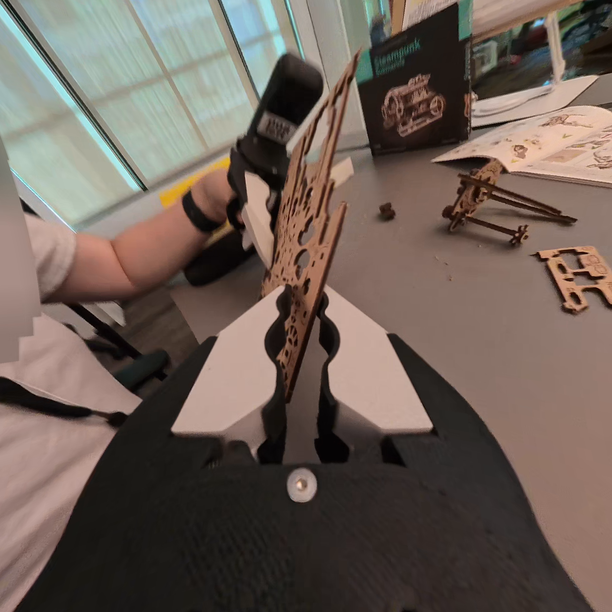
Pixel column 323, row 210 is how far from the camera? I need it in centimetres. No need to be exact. 14
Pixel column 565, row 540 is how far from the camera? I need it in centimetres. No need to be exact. 10
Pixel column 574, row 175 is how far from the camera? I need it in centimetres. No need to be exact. 25
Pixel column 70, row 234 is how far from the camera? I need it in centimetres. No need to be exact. 34
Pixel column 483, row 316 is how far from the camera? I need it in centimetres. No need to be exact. 18
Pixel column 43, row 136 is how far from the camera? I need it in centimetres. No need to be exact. 204
